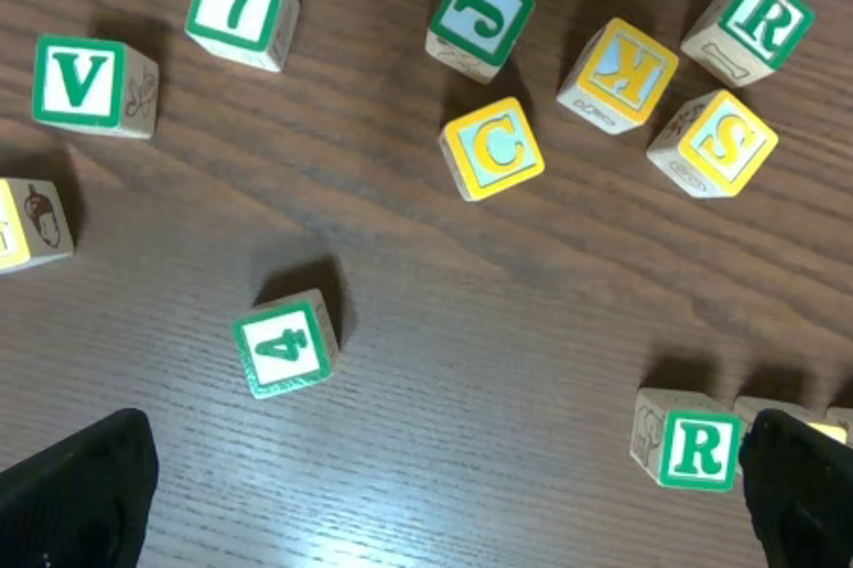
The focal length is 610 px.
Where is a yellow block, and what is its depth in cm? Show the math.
Pixel: (729, 142)
Edge pixels: (703, 172), (753, 113)
Apparent size = sqrt((753 - 703)^2 + (172 - 113)^2) = 77 px
True size: about 3.0 cm
Distance = focal length * true size / apparent size = 610 * 3.0 / 77 = 23.8 cm
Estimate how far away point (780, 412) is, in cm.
9.0
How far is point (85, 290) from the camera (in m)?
0.244
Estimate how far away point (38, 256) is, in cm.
21.7
